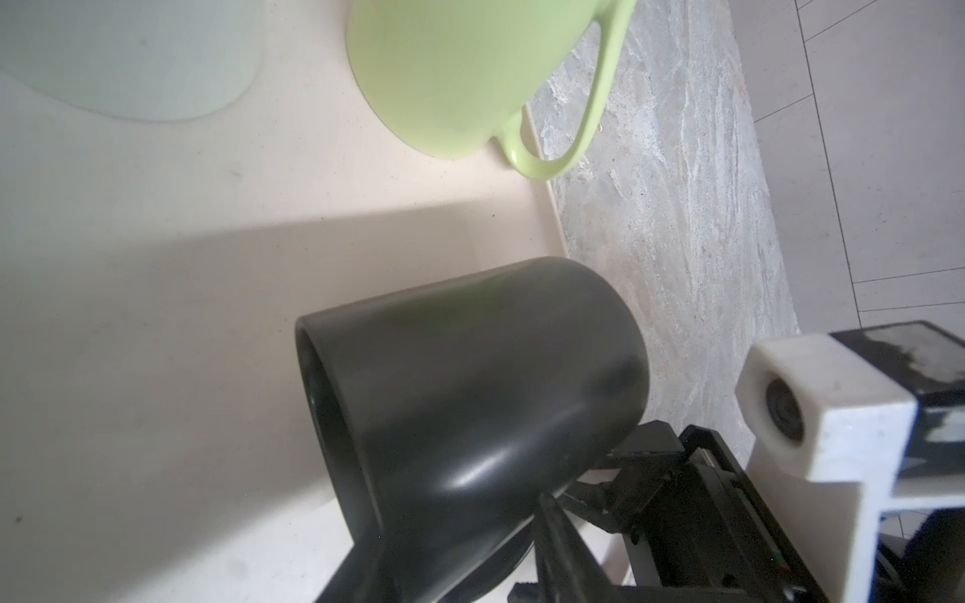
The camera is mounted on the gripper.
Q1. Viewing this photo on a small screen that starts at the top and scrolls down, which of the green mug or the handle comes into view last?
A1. The handle.

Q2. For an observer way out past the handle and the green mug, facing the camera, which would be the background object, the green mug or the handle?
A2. The green mug.

